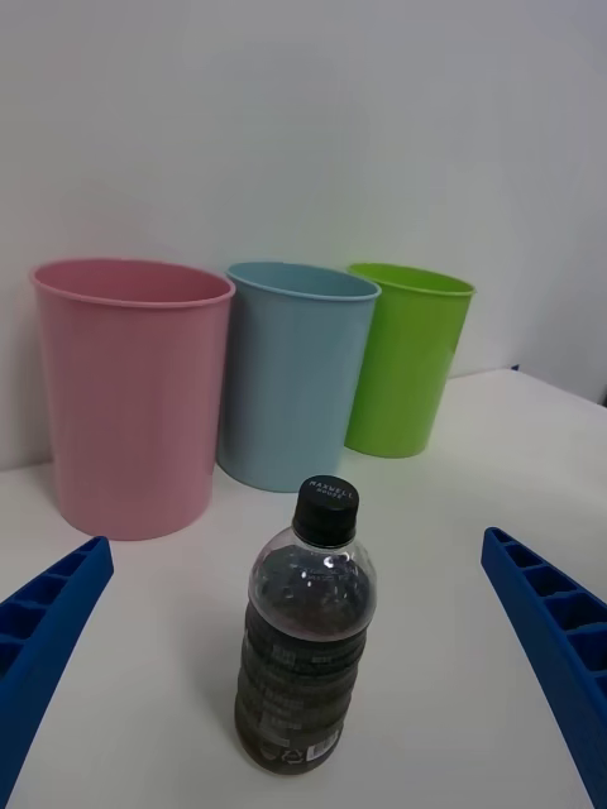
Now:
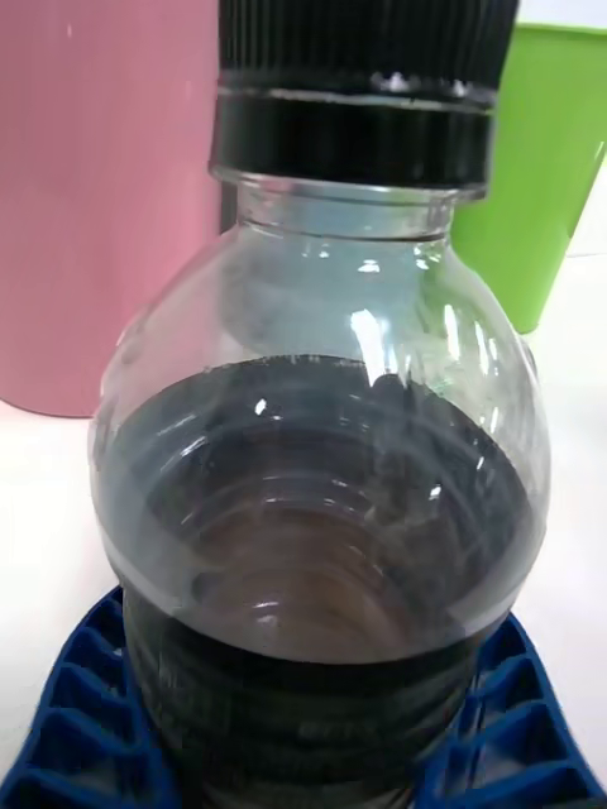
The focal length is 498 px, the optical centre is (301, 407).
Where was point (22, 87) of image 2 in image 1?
[130, 378]
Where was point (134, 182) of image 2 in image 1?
[180, 412]
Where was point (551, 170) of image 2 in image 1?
[422, 360]
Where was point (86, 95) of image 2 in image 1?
[162, 377]
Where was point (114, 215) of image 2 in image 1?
[168, 429]
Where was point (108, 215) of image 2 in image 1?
[165, 429]
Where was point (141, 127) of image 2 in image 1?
[187, 386]
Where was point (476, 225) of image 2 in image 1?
[378, 390]
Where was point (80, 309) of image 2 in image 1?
[142, 478]
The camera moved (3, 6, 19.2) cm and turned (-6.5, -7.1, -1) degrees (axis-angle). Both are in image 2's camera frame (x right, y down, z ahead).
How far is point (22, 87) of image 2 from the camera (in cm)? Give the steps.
Same point in image 1: (130, 378)
Lens distortion: small
Without the rotation = (130, 378) rotated by (6.5, 7.1, 1) degrees = (196, 320)
Parallax in y = 320 - 87 = 233 px
Pixels from centre = 320 - 407 = -87 px
Depth = (focal length · move down - pixels from centre · move ahead) / parallax = (498 · 6 - (-87) · 19.2) / 233 = (2988 - (-1670.4)) / 233 = 4658.4 / 233 = 20.0 cm
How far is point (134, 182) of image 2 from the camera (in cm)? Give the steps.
Same point in image 1: (180, 412)
Lens distortion: small
Without the rotation = (180, 412) rotated by (6.5, 7.1, 1) degrees = (244, 354)
Parallax in y = 354 - 182 = 172 px
Pixels from centre = 354 - 407 = -53 px
Depth = (focal length · move down - pixels from centre · move ahead) / parallax = (498 · 6 - (-53) · 19.2) / 172 = (2988 - (-1017.6)) / 172 = 4005.6 / 172 = 23.3 cm
